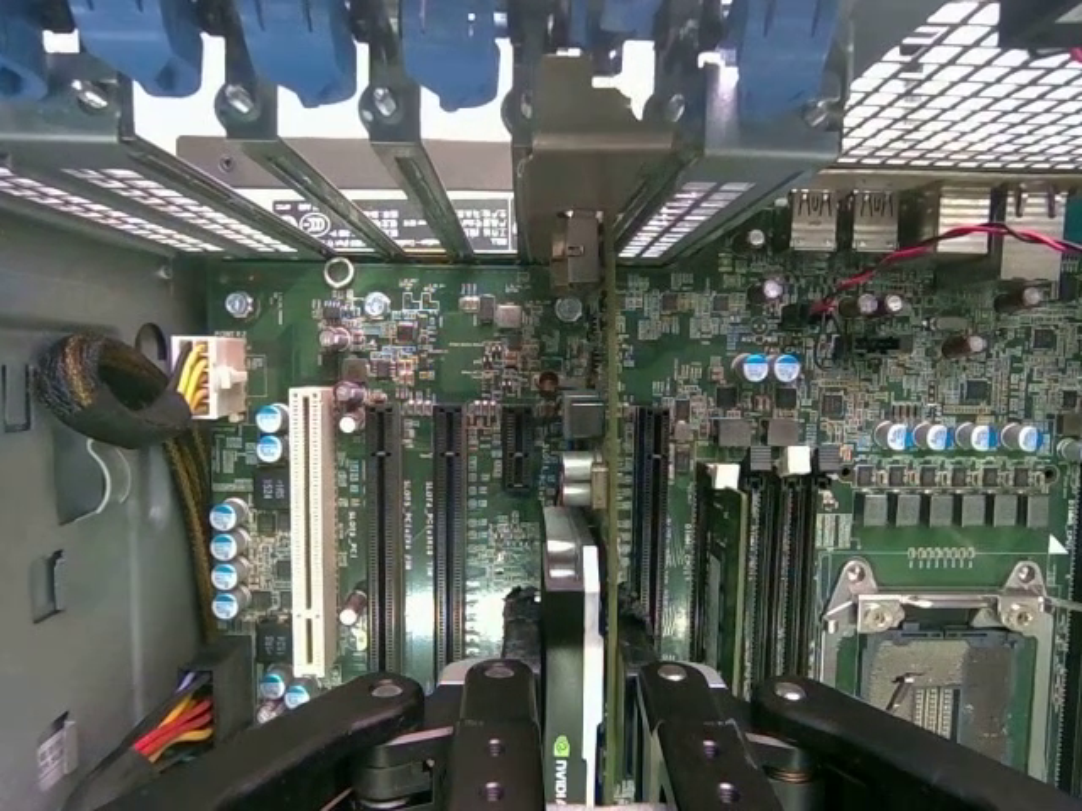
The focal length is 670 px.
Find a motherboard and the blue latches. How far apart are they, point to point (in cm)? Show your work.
Motherboard: at (508, 338), depth ≈ 20.4 cm
Blue latches: at (289, 44), depth ≈ 8.0 cm
Offset across the image ≈ 3.0 cm
Depth offset = 20.4 - 8.0 = 12.4 cm
Total distance = √(offset across the image² + depth offset²) = √(3.0² + 12.4²) = 12.8 cm
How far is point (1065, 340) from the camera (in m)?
0.208
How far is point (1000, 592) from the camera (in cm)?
21.1
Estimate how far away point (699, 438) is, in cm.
20.7
